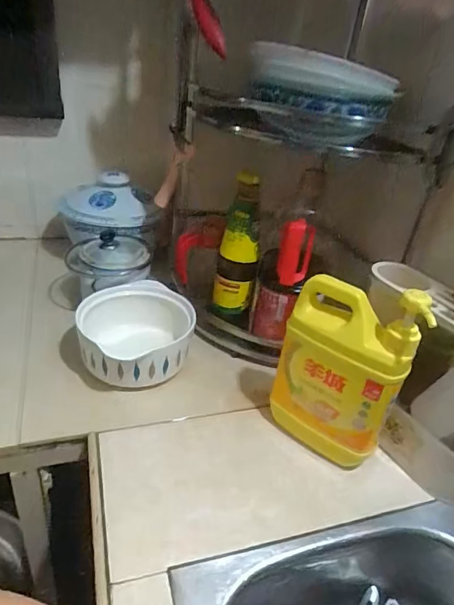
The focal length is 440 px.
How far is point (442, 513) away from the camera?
1.716 feet

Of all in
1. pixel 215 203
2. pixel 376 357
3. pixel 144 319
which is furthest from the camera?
pixel 215 203

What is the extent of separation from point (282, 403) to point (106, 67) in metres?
0.654

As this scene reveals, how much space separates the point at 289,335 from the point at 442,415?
0.206 metres

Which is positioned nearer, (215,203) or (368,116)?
(368,116)

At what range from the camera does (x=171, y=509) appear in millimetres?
495

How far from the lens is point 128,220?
84.0cm

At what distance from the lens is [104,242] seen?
75.4 centimetres

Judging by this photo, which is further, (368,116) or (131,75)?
(131,75)

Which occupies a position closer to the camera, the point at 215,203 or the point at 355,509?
the point at 355,509

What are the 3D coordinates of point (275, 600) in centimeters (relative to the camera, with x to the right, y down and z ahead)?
(5.5, 33.7, 49.5)

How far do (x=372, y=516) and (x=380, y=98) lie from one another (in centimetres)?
48.6

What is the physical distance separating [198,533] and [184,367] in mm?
263

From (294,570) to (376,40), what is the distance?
79.8 cm

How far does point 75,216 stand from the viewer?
2.770 ft

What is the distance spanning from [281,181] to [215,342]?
281mm

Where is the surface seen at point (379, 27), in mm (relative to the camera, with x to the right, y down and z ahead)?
(250, -450, 717)

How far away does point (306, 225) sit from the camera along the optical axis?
608 mm

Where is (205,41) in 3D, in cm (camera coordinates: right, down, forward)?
(-3.0, -35.3, 59.4)

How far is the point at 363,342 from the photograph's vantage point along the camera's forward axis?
47.3 cm

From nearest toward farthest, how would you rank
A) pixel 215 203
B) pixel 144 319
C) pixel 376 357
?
pixel 376 357, pixel 144 319, pixel 215 203

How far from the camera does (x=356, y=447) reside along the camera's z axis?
53.7 cm

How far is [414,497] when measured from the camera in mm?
536
